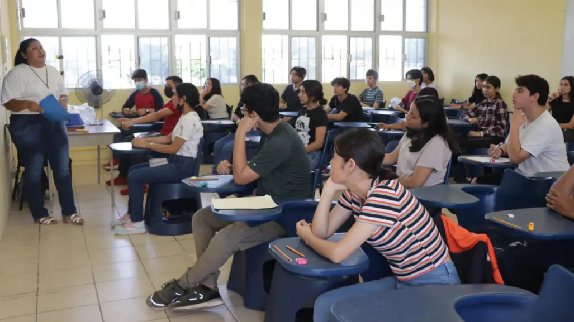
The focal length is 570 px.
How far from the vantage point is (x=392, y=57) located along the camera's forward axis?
9.69 metres

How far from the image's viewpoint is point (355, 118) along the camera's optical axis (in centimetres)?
644

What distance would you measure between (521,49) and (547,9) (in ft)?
2.16

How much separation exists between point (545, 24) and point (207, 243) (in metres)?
6.26

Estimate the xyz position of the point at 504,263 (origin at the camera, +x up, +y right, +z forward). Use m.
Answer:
(-0.45, 0.96, 2.51)

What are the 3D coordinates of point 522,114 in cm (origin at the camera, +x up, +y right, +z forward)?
(29, 145, 352)

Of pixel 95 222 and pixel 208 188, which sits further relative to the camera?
pixel 95 222

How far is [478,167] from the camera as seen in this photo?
546cm

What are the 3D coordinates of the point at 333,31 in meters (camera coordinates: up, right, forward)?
(2.08, 0.75, 9.16)

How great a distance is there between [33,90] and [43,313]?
6.89 feet

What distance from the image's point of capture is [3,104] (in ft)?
14.1

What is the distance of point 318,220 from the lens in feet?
6.85

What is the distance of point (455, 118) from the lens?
7480mm

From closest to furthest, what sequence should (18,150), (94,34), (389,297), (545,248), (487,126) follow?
(389,297) → (545,248) → (18,150) → (487,126) → (94,34)

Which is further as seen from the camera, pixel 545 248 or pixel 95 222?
pixel 95 222

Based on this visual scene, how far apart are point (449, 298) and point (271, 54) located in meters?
7.72

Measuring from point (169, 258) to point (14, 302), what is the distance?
97cm

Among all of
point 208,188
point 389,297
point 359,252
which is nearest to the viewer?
point 389,297

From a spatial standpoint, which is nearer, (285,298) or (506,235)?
(285,298)

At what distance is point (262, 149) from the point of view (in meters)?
2.85

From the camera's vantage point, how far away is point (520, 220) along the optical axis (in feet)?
7.43

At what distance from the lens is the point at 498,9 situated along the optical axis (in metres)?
8.28

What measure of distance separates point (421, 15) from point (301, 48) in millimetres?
2315
